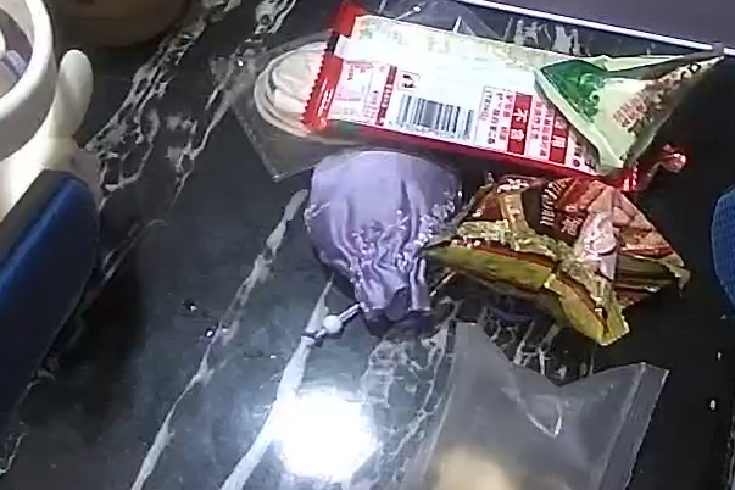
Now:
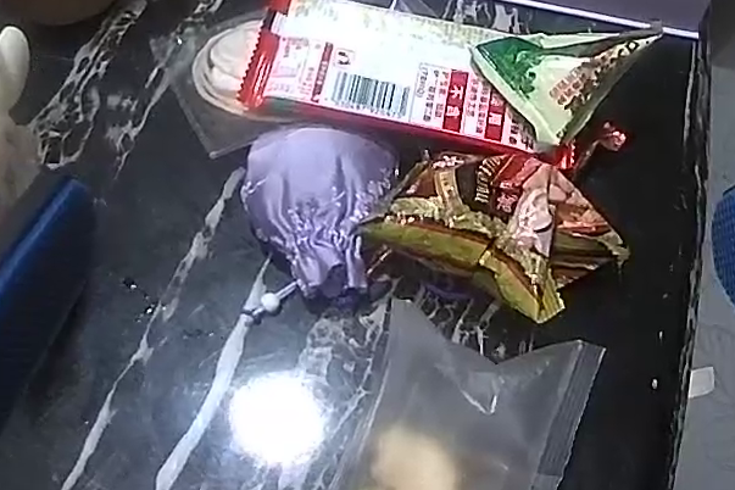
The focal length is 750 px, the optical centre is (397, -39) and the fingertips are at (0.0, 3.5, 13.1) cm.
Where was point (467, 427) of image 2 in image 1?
[530, 450]
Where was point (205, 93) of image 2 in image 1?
[267, 115]
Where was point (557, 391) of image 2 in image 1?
[620, 413]
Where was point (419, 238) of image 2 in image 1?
[485, 261]
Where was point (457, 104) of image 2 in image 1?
[521, 126]
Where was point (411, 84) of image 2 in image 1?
[475, 107]
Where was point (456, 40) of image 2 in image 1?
[520, 63]
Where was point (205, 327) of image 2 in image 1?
[266, 349]
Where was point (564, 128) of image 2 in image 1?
[628, 150]
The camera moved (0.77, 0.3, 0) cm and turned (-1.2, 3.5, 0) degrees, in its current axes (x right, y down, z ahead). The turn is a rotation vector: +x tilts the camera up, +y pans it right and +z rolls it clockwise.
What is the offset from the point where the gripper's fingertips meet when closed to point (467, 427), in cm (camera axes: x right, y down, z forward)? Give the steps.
In image 1: (530, 450)
Lens distortion: too large to triangulate
Depth ≈ 21.6 cm
Right of the camera ≈ 2.4 cm
Down from the camera ≈ 15.7 cm
From the fingertips = (right, down, depth) − fingertips = (2.4, 15.7, 21.6) − (0.0, 3.5, 13.1) = (2.4, 12.2, 8.5) cm
Between the fingers? no
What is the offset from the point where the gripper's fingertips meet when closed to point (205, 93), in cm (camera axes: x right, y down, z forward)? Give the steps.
In image 1: (267, 115)
Lens distortion: too large to triangulate
Depth ≈ 30.4 cm
Right of the camera ≈ -8.1 cm
Down from the camera ≈ 5.5 cm
From the fingertips = (right, down, depth) − fingertips = (-8.1, 5.5, 30.4) − (0.0, 3.5, 13.1) = (-8.1, 2.0, 17.3) cm
Between the fingers? no
